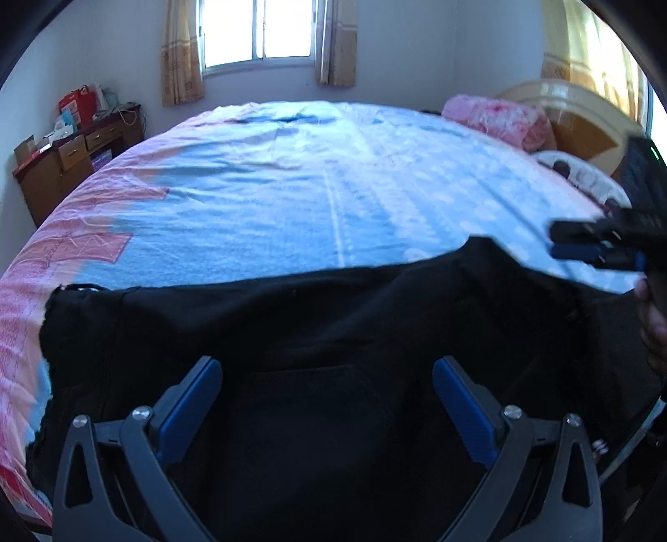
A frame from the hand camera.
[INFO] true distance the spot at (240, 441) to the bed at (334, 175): 12.1 inches.
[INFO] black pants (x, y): (317, 334)
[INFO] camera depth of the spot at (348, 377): 4.4 inches.
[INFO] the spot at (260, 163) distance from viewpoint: 13.3 inches.
